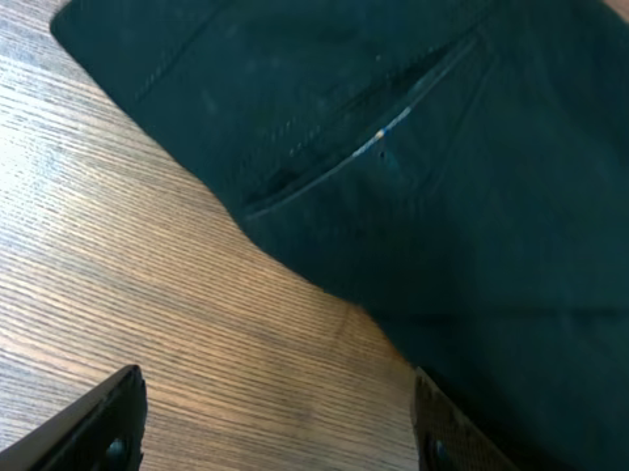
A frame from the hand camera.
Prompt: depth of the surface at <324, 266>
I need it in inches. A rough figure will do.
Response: 9

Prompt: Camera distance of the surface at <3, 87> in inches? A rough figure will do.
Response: 7

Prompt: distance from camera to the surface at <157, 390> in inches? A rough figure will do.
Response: 8

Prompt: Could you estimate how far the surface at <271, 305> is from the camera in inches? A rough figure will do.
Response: 9

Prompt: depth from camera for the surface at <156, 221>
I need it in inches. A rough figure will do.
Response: 8

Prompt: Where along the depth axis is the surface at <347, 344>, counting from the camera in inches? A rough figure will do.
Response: 9

